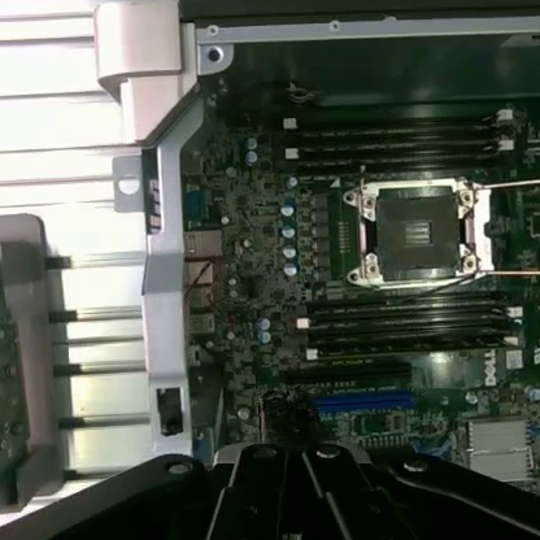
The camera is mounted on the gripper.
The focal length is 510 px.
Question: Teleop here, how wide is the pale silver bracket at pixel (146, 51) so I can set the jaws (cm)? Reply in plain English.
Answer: Edge to edge, the pale silver bracket at pixel (146, 51) spans 4.1cm.

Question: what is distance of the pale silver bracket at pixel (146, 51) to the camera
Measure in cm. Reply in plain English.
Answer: In this image, the depth of the pale silver bracket at pixel (146, 51) is roughly 20.5cm.

